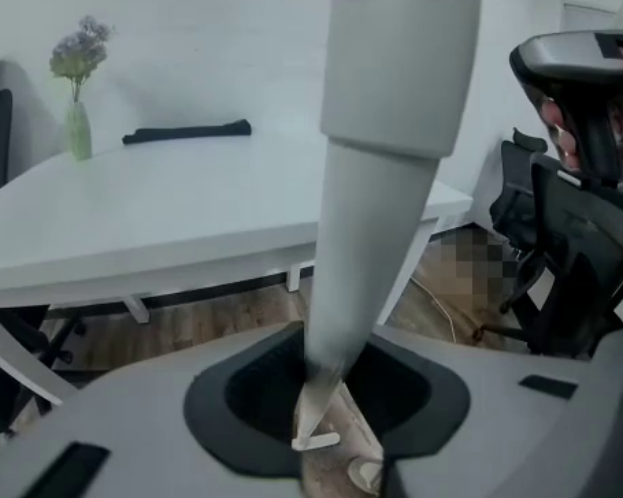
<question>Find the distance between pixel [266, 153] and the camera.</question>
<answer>About 37.7 centimetres from the camera.</answer>
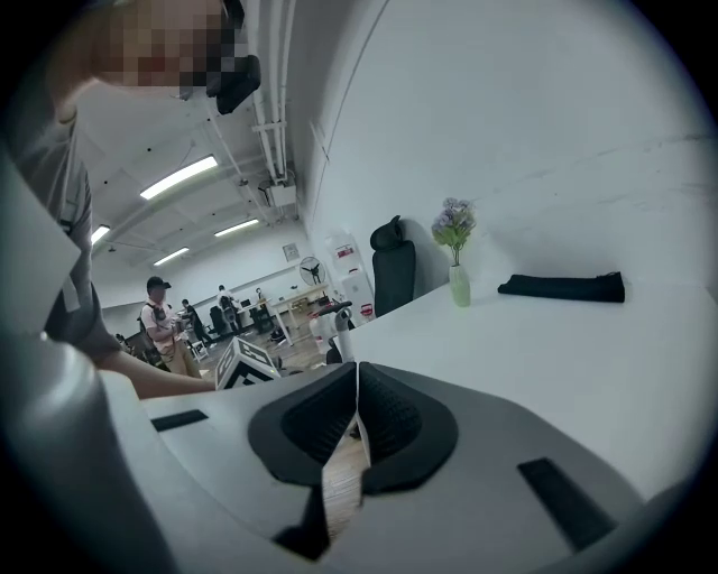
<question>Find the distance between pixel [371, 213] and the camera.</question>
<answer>About 123.7 centimetres from the camera.</answer>
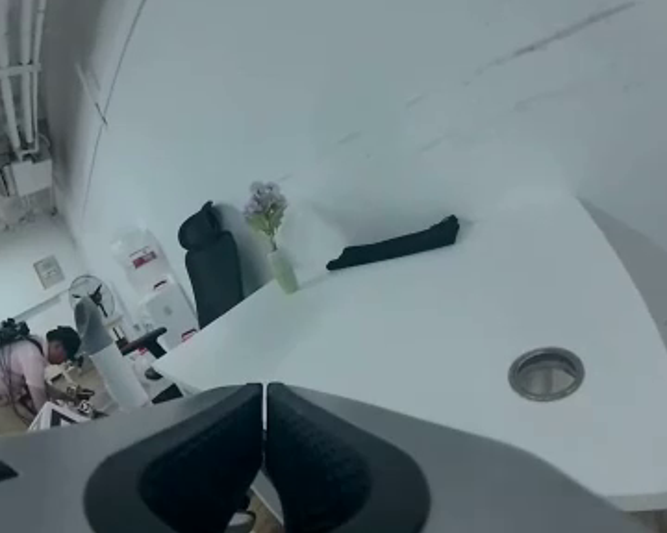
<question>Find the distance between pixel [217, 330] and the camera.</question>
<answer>About 72.0 centimetres from the camera.</answer>
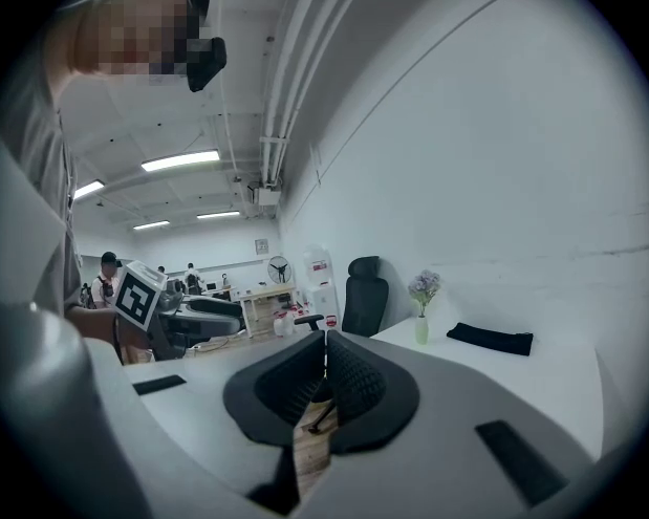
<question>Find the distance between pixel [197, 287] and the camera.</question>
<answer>About 393.8 centimetres from the camera.</answer>
